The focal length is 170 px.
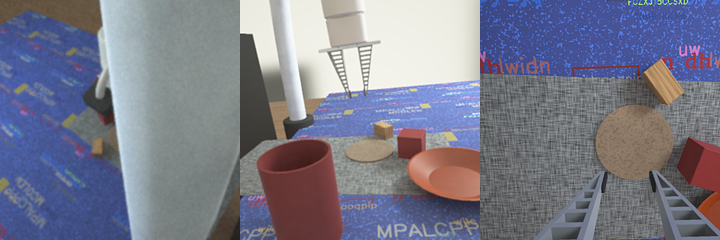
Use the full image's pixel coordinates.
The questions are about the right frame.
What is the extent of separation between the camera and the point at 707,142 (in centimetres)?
20.7

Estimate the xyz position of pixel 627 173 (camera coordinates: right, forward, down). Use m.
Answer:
(0.038, 0.222, 0.071)

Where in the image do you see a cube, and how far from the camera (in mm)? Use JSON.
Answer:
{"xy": [707, 165], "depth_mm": 168}

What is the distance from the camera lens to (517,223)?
255 millimetres

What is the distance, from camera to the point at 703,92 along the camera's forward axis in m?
0.20

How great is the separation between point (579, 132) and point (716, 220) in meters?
0.23

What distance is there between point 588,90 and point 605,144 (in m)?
0.07

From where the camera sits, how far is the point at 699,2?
18.3 centimetres

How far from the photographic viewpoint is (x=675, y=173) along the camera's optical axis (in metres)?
0.22

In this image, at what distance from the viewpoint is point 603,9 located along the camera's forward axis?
19.8cm

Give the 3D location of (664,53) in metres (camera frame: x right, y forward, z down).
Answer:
(0.078, 0.197, -0.080)

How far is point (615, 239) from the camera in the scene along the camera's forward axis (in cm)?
24.6

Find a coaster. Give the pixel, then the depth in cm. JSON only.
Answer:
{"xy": [634, 142], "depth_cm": 21.4}

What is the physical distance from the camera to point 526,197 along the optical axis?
24.7 cm

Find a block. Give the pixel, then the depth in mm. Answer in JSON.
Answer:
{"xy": [662, 82], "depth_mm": 174}
